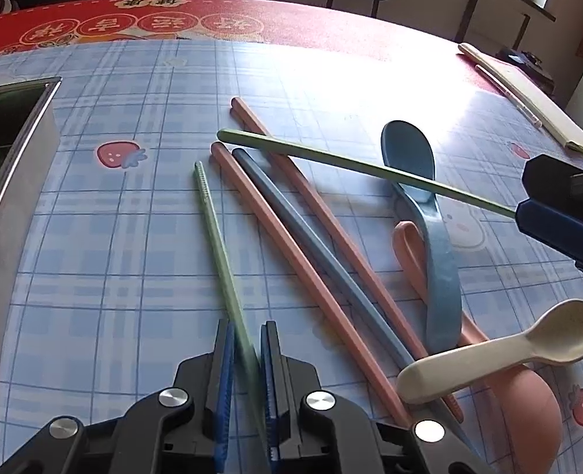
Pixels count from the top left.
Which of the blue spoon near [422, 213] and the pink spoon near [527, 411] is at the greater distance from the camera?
the blue spoon
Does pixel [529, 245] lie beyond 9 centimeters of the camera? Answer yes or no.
yes
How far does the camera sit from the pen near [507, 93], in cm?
40.6 centimeters
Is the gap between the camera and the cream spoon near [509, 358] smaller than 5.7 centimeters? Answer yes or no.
no
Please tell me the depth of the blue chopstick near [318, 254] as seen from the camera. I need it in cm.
15.9 centimeters
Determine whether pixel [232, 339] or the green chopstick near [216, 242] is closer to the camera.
pixel [232, 339]
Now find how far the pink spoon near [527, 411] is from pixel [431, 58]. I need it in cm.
44.9 centimeters
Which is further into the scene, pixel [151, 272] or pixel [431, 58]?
pixel [431, 58]
